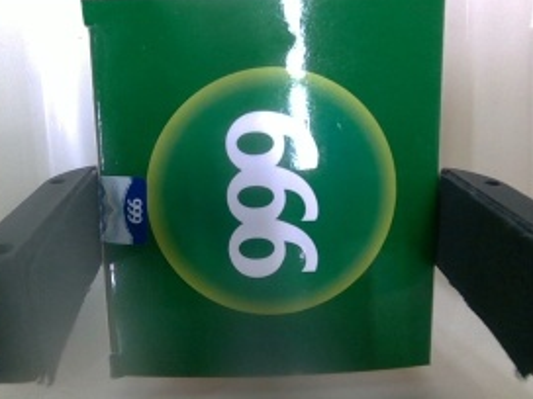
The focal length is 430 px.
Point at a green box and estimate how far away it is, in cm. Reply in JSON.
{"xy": [267, 90], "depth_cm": 7.9}
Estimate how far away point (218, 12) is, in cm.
7.7
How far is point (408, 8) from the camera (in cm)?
7.8
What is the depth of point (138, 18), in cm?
7.8
